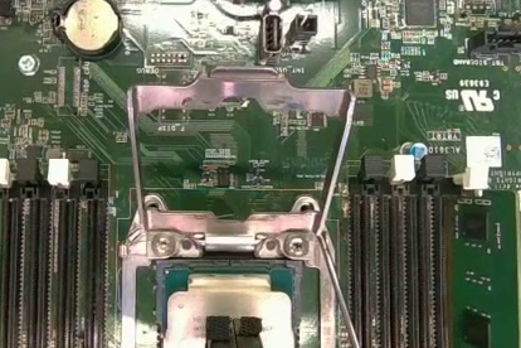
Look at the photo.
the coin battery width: 2.2 centimeters
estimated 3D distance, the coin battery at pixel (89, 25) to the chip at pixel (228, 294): 10.6 centimeters
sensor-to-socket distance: 17.4 centimeters
